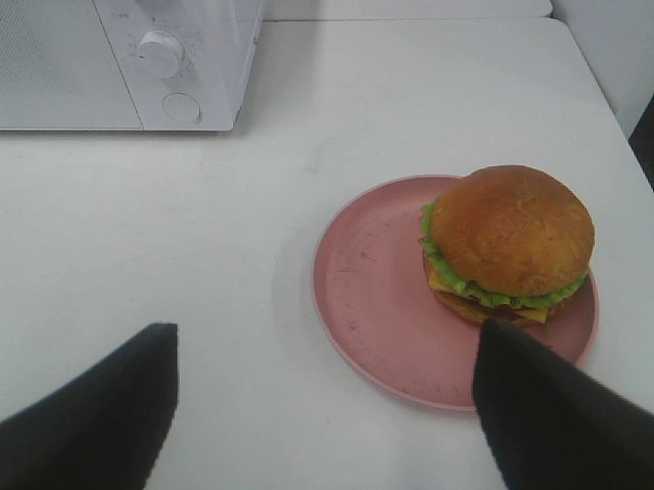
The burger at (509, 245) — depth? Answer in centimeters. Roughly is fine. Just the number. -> 32
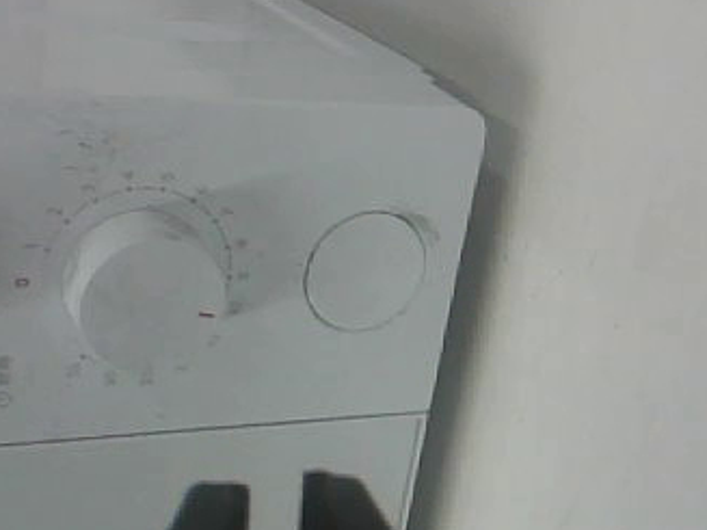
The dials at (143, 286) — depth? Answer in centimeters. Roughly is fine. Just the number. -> 25
